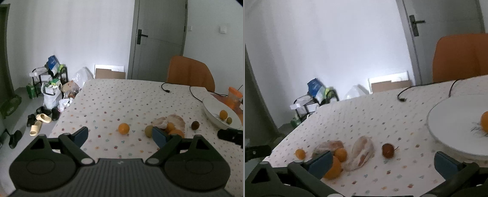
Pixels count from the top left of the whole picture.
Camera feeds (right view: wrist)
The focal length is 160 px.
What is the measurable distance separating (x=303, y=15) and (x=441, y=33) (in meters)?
1.679

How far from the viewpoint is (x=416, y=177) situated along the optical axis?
196 millimetres

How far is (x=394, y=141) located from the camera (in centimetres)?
29.3

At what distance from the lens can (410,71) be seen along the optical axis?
5.517 ft

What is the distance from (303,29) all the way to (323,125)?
1.860 m

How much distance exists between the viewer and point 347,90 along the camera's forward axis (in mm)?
1997

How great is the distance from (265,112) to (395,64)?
2.228m

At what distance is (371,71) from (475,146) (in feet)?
5.454

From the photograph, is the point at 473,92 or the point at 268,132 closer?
the point at 473,92

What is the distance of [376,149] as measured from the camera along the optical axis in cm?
29.0

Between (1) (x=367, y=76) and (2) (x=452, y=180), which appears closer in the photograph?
(2) (x=452, y=180)

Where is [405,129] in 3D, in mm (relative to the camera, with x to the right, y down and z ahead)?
(80, 64, 316)

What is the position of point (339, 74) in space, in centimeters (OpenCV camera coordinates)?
(-33.8, -30.2, 194.9)

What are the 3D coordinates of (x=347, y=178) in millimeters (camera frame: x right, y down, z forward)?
(-33, 129, 237)

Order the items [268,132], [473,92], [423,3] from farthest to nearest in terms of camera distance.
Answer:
1. [268,132]
2. [423,3]
3. [473,92]

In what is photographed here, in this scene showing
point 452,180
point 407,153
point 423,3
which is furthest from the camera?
point 423,3

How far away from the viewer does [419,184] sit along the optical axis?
0.597 feet

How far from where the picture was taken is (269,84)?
92.61 inches

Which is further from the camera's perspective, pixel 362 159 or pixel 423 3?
pixel 423 3

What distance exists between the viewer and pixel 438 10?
1.329 metres

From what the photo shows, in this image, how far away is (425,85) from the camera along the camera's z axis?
0.524 meters

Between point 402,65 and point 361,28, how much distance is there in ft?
2.014

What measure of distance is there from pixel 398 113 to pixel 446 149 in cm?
18.2
